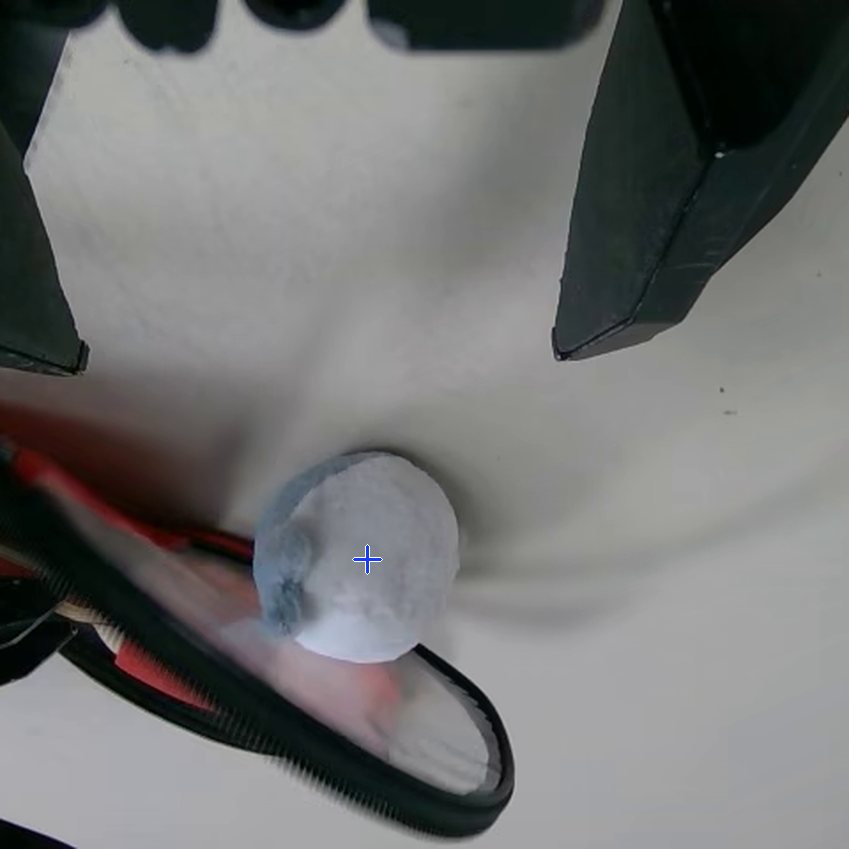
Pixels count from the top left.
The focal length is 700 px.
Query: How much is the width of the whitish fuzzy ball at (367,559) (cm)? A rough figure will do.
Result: Around 6 cm across.
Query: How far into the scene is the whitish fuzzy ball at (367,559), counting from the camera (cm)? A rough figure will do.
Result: Somewhere near 20 cm.
